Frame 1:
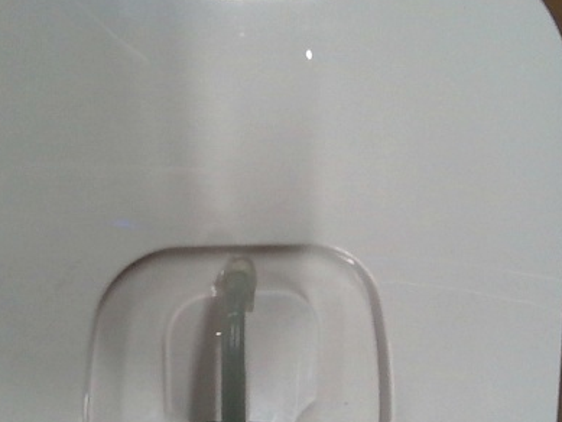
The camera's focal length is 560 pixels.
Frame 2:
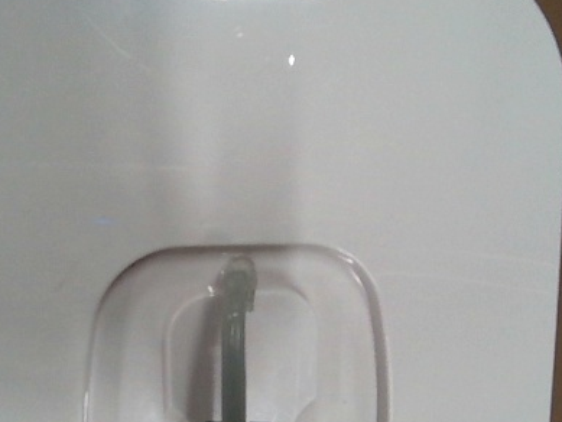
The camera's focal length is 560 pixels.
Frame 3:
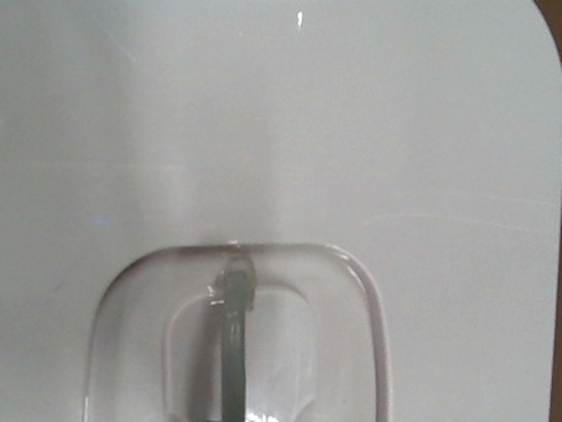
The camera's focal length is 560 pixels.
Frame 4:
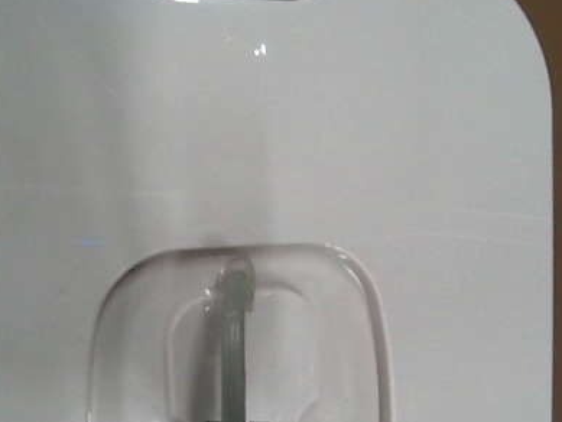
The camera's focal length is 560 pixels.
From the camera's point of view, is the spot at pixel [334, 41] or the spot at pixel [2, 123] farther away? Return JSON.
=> {"estimate": "spot at pixel [334, 41]"}
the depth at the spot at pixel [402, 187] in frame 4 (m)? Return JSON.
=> {"estimate_m": 0.183}
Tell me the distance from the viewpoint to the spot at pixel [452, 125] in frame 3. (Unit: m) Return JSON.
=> {"estimate_m": 0.188}
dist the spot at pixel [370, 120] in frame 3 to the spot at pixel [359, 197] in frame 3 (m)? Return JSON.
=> {"estimate_m": 0.025}
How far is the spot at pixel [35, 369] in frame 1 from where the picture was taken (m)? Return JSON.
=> {"estimate_m": 0.162}
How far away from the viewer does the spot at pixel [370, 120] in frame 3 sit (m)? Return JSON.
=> {"estimate_m": 0.183}
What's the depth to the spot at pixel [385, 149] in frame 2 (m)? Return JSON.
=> {"estimate_m": 0.180}
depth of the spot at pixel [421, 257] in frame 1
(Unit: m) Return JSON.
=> {"estimate_m": 0.183}
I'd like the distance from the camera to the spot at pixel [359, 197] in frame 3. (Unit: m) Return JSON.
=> {"estimate_m": 0.184}
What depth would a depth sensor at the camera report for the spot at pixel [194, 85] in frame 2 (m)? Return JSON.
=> {"estimate_m": 0.164}
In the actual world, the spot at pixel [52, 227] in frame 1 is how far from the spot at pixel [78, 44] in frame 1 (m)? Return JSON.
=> {"estimate_m": 0.052}
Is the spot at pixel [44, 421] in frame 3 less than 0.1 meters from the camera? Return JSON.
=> {"estimate": false}
